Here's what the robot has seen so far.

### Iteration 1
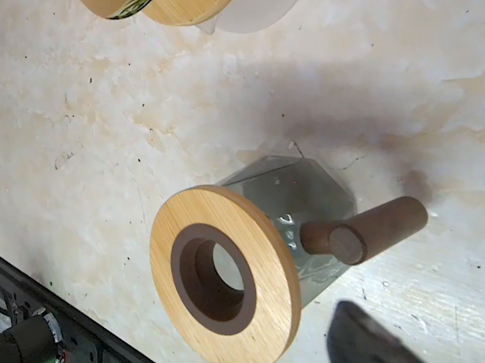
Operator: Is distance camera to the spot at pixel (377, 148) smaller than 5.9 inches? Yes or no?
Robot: No
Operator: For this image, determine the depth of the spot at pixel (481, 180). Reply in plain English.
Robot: I'd say 11.7 inches.

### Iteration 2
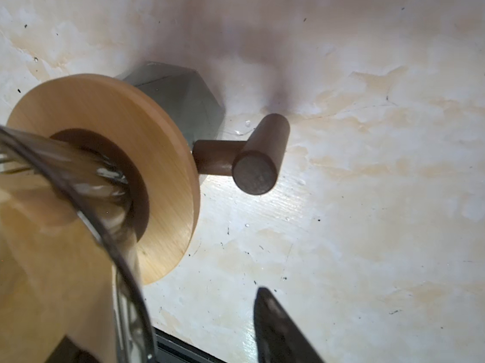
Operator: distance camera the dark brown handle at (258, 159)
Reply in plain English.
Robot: Roughly 4.8 inches from the viewpoint.
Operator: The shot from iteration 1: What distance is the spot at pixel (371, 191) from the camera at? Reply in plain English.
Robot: About 13.0 inches.
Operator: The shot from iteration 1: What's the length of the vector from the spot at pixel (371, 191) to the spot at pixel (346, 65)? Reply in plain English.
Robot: Straight line: 3.2 inches.
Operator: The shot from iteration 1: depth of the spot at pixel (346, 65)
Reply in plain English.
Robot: 12.5 inches, roughly.
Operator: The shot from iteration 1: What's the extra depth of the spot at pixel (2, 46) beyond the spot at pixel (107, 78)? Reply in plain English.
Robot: Around 4.1 inches, I think.
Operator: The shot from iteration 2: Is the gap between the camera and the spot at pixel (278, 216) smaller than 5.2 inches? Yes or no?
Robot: No
